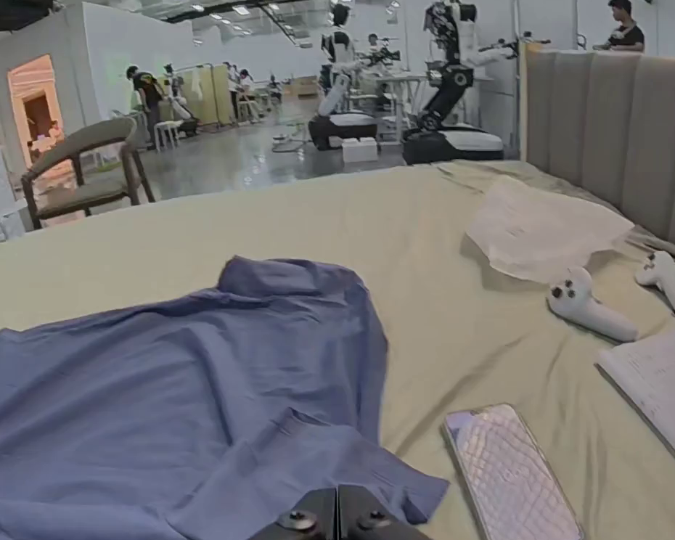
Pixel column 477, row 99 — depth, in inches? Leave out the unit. 163.6
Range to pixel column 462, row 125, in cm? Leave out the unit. 293.6
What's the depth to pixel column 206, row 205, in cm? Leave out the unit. 107.2
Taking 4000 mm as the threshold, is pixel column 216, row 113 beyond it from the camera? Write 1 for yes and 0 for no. 1
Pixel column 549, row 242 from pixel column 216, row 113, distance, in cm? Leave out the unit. 762.7
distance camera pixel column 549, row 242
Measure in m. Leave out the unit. 0.568
